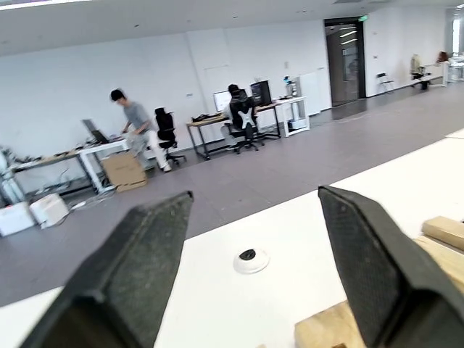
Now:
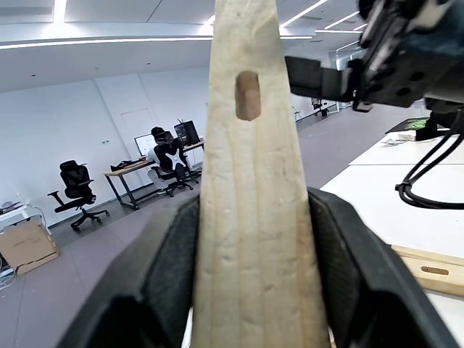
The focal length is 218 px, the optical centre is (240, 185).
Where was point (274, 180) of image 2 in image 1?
moved
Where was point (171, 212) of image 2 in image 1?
moved
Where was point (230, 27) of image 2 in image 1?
out of view
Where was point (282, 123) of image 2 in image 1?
moved
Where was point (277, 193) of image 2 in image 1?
moved
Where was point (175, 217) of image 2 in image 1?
on the gripper
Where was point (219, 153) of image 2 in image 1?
moved
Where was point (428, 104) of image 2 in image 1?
out of view
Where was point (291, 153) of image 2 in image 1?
moved
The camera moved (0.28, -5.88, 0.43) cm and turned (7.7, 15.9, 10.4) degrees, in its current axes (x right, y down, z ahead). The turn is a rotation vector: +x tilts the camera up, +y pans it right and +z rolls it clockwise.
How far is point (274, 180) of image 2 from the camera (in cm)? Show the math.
In image 1: it moved, so can't triangulate
Estimated depth: about 8.3 cm
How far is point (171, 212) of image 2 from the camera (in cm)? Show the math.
In image 1: it moved, so can't triangulate
Estimated depth: about 7.2 cm
